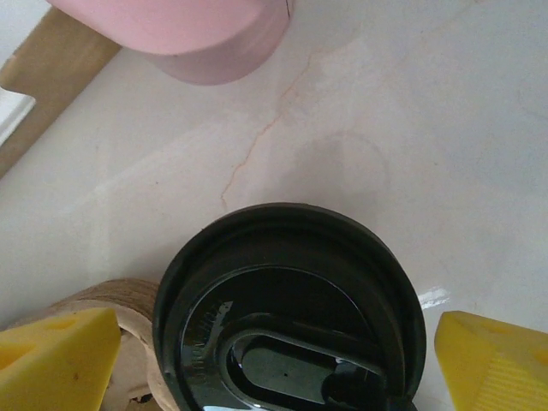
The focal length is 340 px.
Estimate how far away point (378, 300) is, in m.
0.090
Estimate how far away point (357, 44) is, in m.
0.195
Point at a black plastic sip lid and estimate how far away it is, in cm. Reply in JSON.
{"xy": [282, 292], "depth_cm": 9.3}
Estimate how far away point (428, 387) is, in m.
0.217
